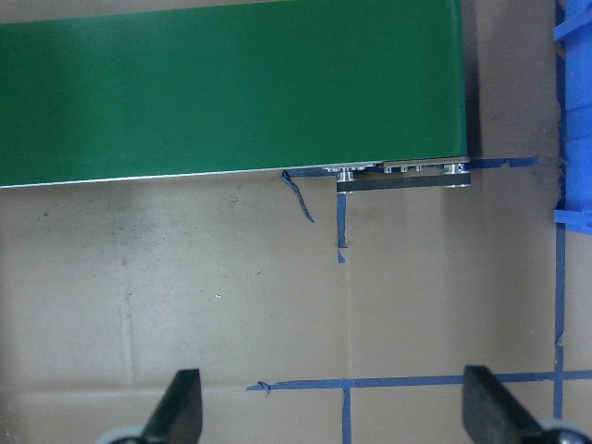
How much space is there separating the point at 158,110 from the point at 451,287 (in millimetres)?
355

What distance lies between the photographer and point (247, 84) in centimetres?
39.5

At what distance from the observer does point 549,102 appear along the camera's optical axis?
0.456 m

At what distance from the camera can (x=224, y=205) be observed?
1.553 ft

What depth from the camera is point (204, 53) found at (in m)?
0.394

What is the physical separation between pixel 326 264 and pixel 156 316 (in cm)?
20.1

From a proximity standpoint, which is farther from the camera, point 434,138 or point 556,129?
point 556,129

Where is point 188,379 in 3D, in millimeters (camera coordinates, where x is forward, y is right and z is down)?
(136, -35, 50)

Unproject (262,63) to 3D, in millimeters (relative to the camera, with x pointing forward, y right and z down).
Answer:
(394, -33, -145)

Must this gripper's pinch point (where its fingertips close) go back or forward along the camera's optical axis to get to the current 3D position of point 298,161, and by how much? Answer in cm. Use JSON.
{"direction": "forward", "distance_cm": 23.8}

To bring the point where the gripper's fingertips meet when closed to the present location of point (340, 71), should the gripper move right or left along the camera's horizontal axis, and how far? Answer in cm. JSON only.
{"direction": "right", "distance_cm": 2.7}

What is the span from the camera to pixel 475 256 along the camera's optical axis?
471 millimetres

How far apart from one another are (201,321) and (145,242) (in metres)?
0.108

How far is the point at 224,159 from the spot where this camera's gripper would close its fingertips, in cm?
27.7

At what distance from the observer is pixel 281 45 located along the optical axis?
392 millimetres

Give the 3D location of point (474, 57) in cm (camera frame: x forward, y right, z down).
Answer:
(45.5, 18.7, -17.4)

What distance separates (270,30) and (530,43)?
0.278m

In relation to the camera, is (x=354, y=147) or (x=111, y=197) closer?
(x=354, y=147)

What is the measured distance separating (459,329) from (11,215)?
1.690 ft

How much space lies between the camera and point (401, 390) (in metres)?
0.485

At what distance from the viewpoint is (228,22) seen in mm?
391

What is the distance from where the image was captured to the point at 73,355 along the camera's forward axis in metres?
0.490

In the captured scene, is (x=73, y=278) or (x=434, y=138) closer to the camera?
(x=434, y=138)

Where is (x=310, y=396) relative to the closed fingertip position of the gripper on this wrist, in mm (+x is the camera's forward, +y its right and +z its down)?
(328, 2, 140)

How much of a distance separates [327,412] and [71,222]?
358 mm
